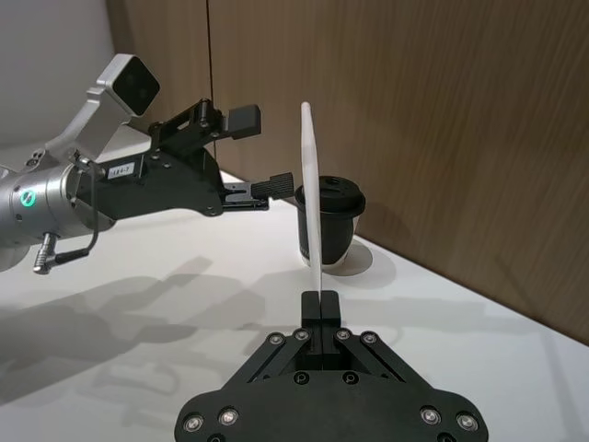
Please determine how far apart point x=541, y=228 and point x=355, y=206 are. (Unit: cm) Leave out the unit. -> 19.9
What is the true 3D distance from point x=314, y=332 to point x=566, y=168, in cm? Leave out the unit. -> 33.7
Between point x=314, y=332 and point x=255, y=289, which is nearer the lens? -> point x=314, y=332
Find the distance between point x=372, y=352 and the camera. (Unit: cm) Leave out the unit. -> 13.8
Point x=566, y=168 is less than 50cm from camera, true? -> Yes
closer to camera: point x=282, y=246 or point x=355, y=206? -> point x=355, y=206
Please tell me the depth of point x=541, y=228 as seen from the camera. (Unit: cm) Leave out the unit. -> 38.2
